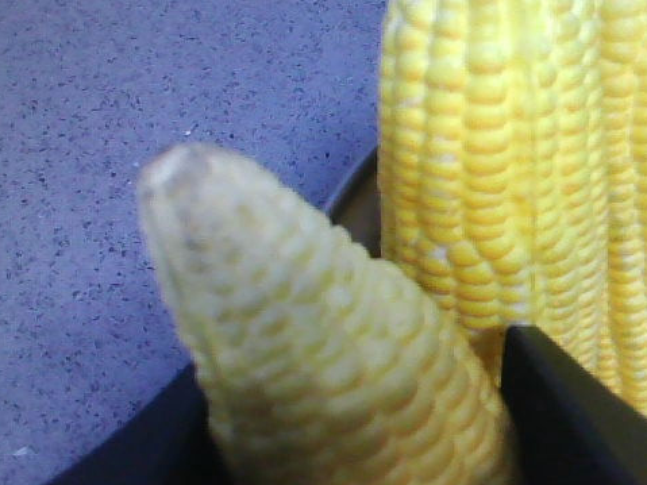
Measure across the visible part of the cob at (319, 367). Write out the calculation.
Real size ≈ 3.4 cm
Edges: (209, 419), (440, 311)
Apparent size = √((440 - 209)² + (419 - 311)²) = 255 px
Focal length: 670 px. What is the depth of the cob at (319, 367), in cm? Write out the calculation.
Depth = focal length · real size / apparent size = 670 · 3.4 / 255 = 8.9 cm
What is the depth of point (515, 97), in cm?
11.2
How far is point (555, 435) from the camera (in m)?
0.086
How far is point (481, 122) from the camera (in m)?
0.114
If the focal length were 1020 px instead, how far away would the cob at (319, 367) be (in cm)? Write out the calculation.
Depth = focal length · real size / apparent size = 1020 · 3.4 / 255 = 13.6 cm
